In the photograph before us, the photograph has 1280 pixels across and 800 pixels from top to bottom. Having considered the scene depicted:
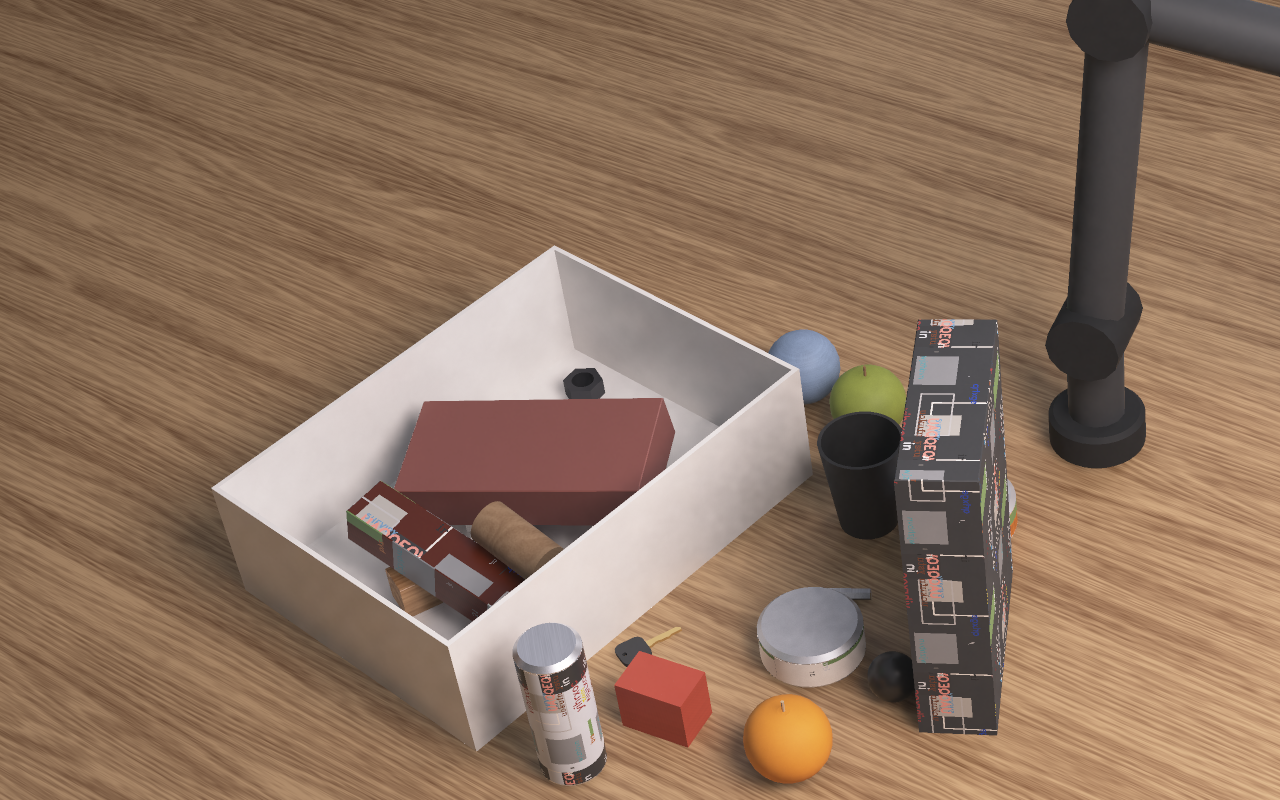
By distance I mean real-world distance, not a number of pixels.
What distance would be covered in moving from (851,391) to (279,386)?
563 mm

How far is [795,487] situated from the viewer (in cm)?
216.9

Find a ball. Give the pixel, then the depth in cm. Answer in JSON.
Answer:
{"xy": [810, 361], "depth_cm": 220.7}

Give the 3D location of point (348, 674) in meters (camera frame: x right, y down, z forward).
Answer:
(-0.240, 0.226, 2.075)

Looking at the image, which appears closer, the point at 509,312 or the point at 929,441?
the point at 929,441

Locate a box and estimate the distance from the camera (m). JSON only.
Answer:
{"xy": [955, 525], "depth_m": 1.788}

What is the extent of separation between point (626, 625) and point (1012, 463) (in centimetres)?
36.6

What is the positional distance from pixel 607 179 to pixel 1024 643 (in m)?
0.779

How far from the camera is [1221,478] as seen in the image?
2106 mm

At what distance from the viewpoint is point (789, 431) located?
212.9 centimetres

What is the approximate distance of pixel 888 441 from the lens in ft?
6.883

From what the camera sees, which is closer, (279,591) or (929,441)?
(929,441)

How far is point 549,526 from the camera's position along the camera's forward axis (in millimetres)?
2173

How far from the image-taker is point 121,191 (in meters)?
2.669

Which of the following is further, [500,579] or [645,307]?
[645,307]

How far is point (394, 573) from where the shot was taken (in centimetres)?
210.7

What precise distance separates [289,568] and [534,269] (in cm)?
38.1

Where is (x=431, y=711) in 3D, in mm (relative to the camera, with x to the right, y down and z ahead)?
(-167, 249, 2012)

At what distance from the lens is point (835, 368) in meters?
2.222
